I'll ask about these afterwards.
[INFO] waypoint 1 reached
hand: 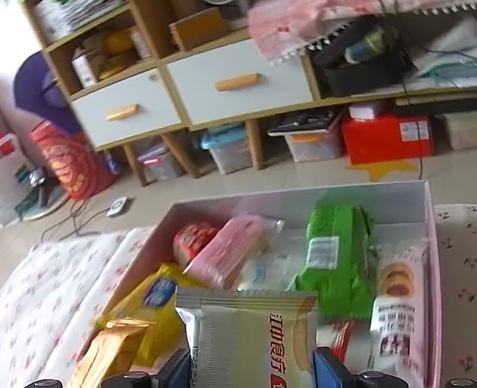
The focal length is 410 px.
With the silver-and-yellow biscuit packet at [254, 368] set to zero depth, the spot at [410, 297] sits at 4.8 inches.
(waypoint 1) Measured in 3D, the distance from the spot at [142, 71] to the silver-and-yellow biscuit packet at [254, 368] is 43.5 inches.
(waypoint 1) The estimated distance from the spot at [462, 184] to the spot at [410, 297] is 28.8 inches.
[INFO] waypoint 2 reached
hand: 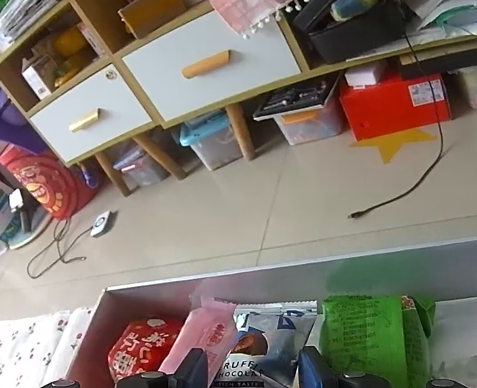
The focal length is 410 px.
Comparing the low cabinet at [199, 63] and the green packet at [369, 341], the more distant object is the low cabinet.
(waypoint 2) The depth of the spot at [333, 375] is 3.7 inches.
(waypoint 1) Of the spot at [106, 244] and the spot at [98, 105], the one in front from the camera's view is the spot at [106, 244].
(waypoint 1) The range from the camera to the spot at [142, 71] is 43.6 inches.
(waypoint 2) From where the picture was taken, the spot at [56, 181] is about 51.5 inches away.
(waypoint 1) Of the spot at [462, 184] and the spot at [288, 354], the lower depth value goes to the spot at [288, 354].
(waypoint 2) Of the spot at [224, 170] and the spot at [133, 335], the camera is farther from the spot at [224, 170].
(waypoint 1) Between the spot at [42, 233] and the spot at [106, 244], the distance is 45.7 inches.
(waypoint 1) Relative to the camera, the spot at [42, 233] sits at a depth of 58.2 inches.
